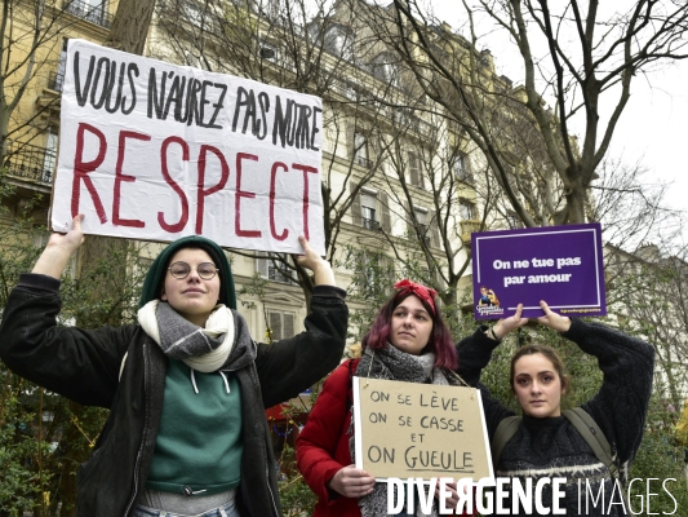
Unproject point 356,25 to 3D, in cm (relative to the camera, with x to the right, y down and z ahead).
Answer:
(21, -380, 926)

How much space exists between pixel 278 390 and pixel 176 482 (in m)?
0.48

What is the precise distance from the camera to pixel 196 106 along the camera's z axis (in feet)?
8.68

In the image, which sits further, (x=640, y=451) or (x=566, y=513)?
(x=640, y=451)

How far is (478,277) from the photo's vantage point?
2.95 m

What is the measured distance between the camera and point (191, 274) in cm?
190

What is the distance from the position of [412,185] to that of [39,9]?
14871mm

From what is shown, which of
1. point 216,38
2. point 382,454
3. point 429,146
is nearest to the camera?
point 382,454

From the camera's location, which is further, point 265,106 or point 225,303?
point 265,106

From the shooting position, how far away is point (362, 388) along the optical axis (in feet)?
7.10

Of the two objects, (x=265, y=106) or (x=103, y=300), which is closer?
(x=265, y=106)

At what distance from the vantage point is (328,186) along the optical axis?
32.7 ft

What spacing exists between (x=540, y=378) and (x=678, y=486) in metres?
3.35

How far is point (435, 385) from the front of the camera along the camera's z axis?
230 cm

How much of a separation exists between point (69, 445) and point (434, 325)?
2.90 metres

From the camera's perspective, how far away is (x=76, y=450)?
3.92 meters

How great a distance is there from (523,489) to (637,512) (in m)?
2.77

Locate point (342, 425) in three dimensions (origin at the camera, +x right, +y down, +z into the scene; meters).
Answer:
(-0.01, 0.68, 2.29)

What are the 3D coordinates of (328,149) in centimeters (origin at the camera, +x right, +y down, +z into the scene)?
(-53, -373, 1940)

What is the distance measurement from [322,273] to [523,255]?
1195 mm

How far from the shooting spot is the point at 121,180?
7.86ft

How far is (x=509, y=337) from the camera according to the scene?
5164 mm

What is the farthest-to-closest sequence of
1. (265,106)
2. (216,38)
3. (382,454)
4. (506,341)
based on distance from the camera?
1. (216,38)
2. (506,341)
3. (265,106)
4. (382,454)
